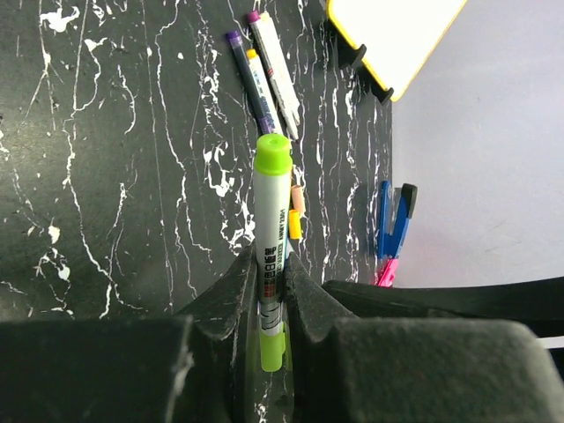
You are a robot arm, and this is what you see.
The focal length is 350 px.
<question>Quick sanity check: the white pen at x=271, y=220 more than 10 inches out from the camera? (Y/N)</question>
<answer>N</answer>
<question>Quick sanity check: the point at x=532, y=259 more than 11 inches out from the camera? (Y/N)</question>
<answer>Y</answer>
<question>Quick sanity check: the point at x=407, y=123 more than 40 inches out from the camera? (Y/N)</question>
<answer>N</answer>
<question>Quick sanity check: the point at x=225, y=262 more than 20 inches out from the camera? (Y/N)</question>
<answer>N</answer>
